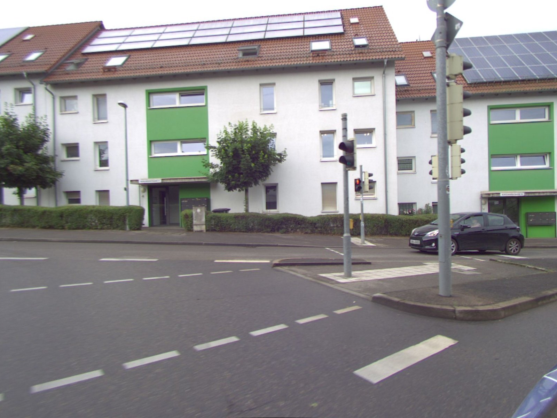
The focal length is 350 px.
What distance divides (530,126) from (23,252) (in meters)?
25.3

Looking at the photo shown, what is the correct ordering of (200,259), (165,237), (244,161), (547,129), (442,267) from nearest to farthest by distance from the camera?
1. (442,267)
2. (200,259)
3. (165,237)
4. (244,161)
5. (547,129)

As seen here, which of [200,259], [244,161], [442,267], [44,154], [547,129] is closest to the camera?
[442,267]

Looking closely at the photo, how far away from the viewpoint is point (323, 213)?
17.5m

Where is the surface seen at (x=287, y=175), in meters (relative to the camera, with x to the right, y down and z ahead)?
(0.51, -1.79, 19.12)

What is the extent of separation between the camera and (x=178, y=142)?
2000cm

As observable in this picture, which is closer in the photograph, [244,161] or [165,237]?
[165,237]

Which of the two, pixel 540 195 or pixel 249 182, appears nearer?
pixel 249 182

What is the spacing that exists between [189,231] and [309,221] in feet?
19.5

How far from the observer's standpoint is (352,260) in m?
8.80

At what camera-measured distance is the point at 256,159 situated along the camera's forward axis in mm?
17116

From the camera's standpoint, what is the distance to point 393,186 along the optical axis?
18.5 metres

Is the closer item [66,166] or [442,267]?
[442,267]

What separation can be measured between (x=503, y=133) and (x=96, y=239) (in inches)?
885

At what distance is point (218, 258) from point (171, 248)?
3.19 meters

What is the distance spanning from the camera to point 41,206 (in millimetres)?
20715

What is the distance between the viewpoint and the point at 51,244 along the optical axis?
12.6 m

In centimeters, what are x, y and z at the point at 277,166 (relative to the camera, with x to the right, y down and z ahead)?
(-5, -227, 1916)

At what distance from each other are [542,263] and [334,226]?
31.3ft

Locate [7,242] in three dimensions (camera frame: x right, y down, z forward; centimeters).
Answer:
(-1018, 122, 1292)

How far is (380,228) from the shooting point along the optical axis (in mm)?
17848

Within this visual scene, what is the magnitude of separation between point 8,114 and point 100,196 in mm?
7492

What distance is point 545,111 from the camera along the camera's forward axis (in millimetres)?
20612
